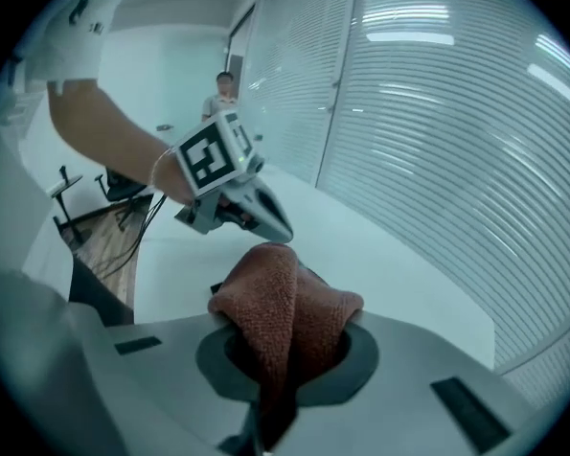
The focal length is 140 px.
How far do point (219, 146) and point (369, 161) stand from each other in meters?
0.471

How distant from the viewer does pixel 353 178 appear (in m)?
0.481

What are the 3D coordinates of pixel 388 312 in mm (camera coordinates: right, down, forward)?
(185, 154, 203)

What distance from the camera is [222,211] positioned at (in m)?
0.177

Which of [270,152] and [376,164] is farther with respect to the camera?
[270,152]

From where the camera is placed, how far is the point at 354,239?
1.195ft

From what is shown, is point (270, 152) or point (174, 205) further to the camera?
point (270, 152)

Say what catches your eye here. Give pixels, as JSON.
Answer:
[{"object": "cloth", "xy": [283, 292]}]

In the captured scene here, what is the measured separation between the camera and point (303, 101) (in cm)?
53.4

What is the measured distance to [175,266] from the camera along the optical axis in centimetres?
24.7

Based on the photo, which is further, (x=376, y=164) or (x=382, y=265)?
(x=376, y=164)

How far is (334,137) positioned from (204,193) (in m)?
0.536

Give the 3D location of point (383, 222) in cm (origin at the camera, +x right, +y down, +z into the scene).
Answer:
(33.2, -1.8, 42.7)

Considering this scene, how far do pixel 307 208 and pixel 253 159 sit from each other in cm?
32.0

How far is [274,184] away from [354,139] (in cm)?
36.8

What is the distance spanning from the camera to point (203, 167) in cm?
13.0

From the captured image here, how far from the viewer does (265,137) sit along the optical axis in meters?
0.863

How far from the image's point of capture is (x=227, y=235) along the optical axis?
0.331m
